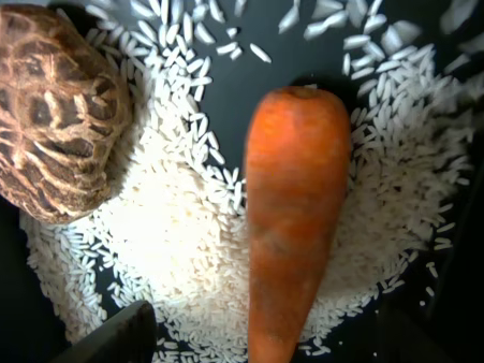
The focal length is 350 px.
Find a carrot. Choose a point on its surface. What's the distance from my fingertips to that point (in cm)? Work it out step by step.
Where the fingertips would meet: pixel (264, 317), depth ≈ 9.5 cm
Carrot: pixel (291, 215), depth ≈ 9.7 cm
Ahead = object depth − fingertip depth = 9.7 − 9.5 = 0.2 cm
Right of the fingertips ≈ 0.7 cm
Down from the fingertips ≈ -2.8 cm
Distance = √(ahead² + right² + down²) = √(0.2² + 0.7² + (-2.8)²) = 2.9 cm
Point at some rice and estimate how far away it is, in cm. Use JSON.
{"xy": [179, 236], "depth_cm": 13.6}
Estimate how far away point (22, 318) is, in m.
0.140
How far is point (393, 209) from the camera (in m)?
0.128
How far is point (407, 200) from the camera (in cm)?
12.6
